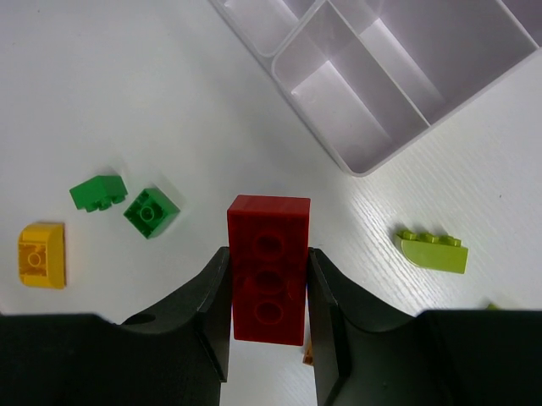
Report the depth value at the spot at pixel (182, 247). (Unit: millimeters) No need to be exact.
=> 303
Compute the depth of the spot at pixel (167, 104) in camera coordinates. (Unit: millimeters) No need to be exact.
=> 296
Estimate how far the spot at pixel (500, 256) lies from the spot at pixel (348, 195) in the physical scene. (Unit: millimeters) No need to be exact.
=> 128
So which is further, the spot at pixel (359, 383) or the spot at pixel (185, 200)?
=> spot at pixel (185, 200)
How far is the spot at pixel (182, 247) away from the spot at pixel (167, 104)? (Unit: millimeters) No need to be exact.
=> 129
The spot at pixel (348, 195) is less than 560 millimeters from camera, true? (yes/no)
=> yes
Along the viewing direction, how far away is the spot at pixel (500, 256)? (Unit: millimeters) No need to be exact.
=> 262
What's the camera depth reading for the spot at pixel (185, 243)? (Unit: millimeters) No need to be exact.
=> 302
